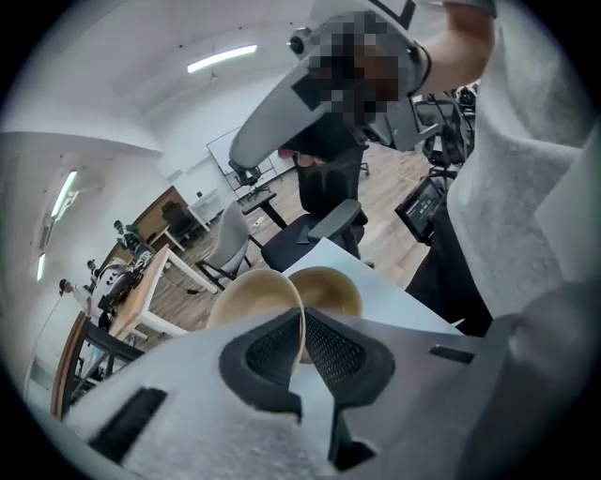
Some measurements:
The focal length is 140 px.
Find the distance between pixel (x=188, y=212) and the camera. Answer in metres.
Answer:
3.12
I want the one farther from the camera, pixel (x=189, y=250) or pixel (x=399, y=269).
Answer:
pixel (x=189, y=250)
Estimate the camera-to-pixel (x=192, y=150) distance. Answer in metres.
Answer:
2.56
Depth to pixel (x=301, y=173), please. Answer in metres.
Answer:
0.86
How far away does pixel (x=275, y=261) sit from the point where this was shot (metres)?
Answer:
0.80
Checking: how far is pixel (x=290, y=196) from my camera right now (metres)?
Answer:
2.63
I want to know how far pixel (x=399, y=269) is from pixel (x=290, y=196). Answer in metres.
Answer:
2.20
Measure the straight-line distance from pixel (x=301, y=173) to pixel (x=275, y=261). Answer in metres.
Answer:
0.57
